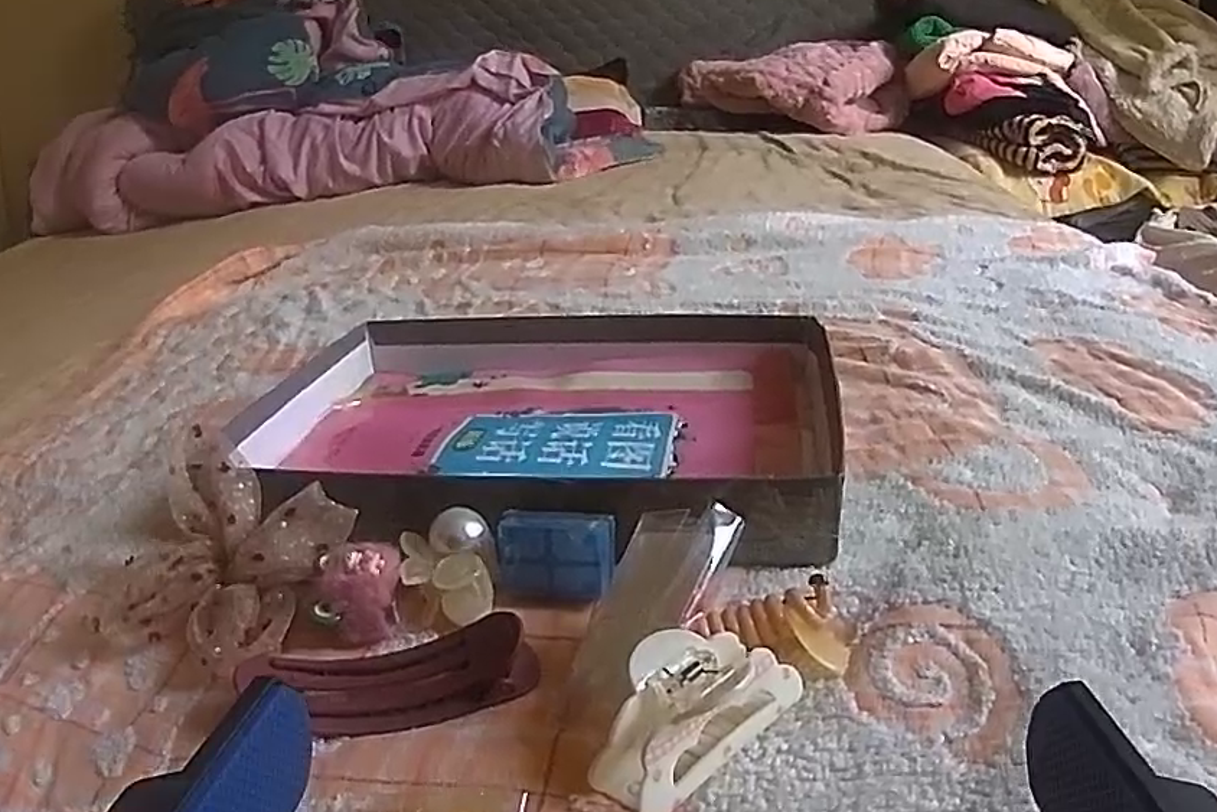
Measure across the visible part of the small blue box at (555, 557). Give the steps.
True span ~ 4.5 cm
Edge pixels: (498, 557), (614, 557)
Apparent span = 614 - 498 = 116 px
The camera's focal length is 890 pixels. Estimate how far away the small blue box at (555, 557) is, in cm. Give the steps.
Depth = focal length * true span / apparent span = 890 * 4.5 / 116 = 34.5 cm
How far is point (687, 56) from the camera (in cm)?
203.4
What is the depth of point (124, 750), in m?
0.26
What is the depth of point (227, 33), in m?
1.41
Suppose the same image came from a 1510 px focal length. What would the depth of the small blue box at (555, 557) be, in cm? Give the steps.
Depth = focal length * true span / apparent span = 1510 * 4.5 / 116 = 58.6 cm
